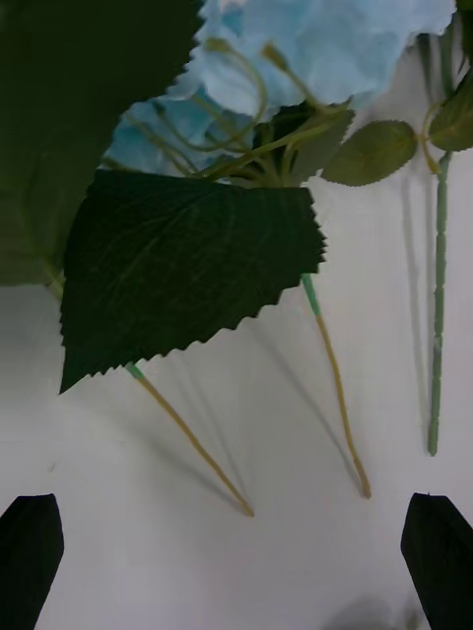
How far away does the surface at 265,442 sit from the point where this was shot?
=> ~9.4 in.
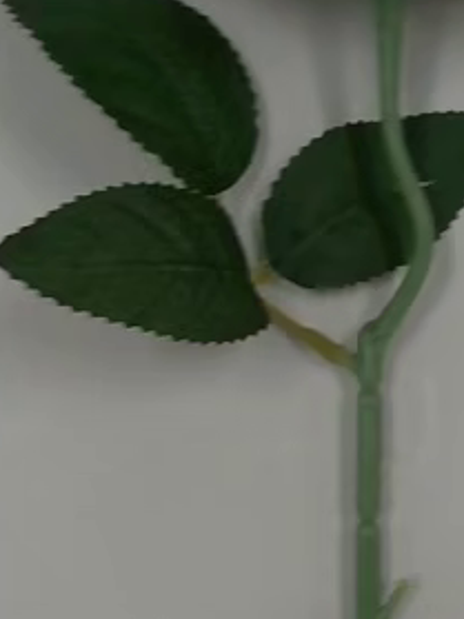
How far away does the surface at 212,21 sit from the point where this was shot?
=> ~8.1 in.
